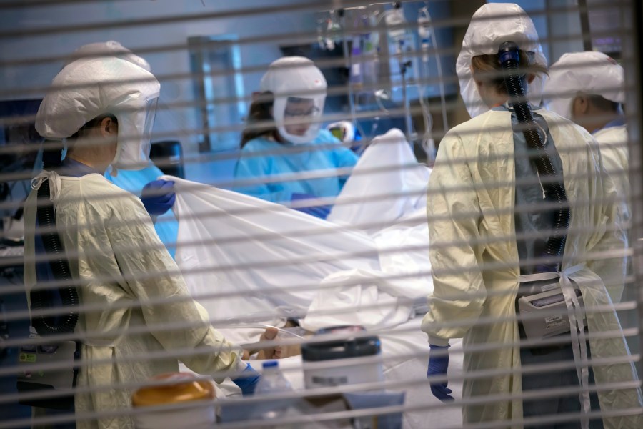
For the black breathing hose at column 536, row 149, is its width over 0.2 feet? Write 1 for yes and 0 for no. 0
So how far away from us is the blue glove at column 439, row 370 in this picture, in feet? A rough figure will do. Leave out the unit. 10
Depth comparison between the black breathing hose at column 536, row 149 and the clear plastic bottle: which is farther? black breathing hose
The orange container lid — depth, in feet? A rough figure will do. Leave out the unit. 8
